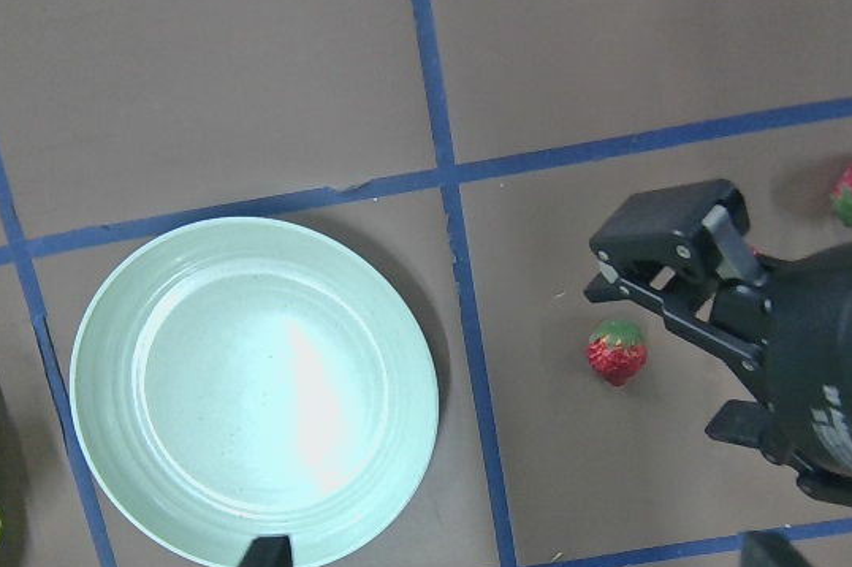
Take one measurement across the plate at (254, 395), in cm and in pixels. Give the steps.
Actual size ≈ 19.8 cm
Opposite edges: (70, 393), (436, 393)
Size in pixels = 436 - 70 = 366 px
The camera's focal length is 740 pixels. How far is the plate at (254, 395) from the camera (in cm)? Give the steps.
Depth = focal length * actual size / size in pixels = 740 * 19.8 / 366 = 40.0 cm
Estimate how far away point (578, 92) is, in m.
0.39
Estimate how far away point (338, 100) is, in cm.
38.7
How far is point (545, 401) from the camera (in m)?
0.42
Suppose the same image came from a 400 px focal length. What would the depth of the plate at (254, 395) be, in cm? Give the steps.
Depth = focal length * actual size / size in pixels = 400 * 19.8 / 366 = 21.6 cm
